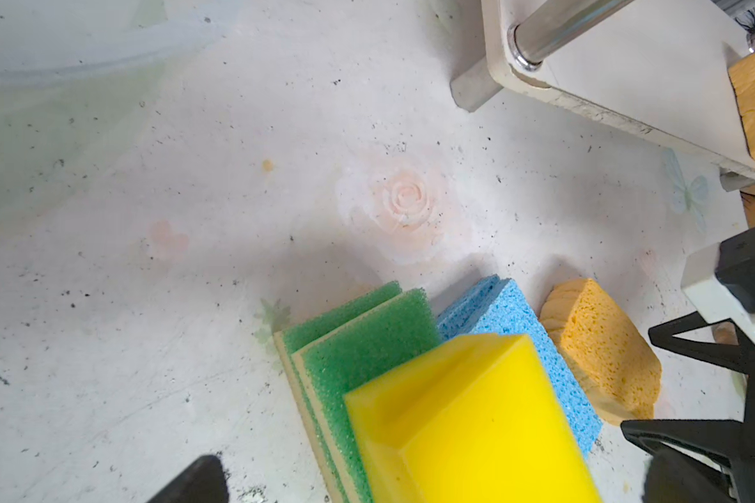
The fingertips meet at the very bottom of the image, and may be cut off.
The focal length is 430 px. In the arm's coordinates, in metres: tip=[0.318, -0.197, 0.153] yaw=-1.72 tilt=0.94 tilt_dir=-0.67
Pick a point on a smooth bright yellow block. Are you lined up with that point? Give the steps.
Smooth bright yellow block: at (464, 437)
Where the gripper would land if lowered straight down: (265, 431)
Offset right in the image: about 0.040 m
Offset up in the image: about 0.004 m
Image right, in the arm's axes = (cos(yaw), sin(yaw)) = (cos(-1.72), sin(-1.72)) = (-0.149, -0.989)
Image up, in the arm's axes = (-sin(yaw), cos(yaw)) = (0.989, -0.149)
Move = offset right * image right + offset up * image up = 0.040 * (-0.149, -0.989) + 0.004 * (0.989, -0.149) = (-0.002, -0.040) m
New position = tip + move = (0.318, -0.197) + (-0.002, -0.040) = (0.316, -0.237) m
Distance to move = sqrt((-0.002)^2 + (-0.040)^2) = 0.040 m
Lined up (within 0.02 m)? 0.040 >= 0.02, so no
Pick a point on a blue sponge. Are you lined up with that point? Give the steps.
Blue sponge: at (494, 309)
Where the gripper would land if lowered straight down: (265, 431)
Offset right in the image: about 0.119 m
Offset up in the image: about 0.060 m
Image right, in the arm's axes = (cos(yaw), sin(yaw)) = (cos(-1.72), sin(-1.72)) = (-0.149, -0.989)
Image up, in the arm's axes = (-sin(yaw), cos(yaw)) = (0.989, -0.149)
Move = offset right * image right + offset up * image up = 0.119 * (-0.149, -0.989) + 0.060 * (0.989, -0.149) = (0.042, -0.127) m
New position = tip + move = (0.318, -0.197) + (0.042, -0.127) = (0.360, -0.324) m
Distance to move = sqrt(0.042^2 + (-0.127)^2) = 0.134 m
Lined up (within 0.02 m)? 0.134 >= 0.02, so no
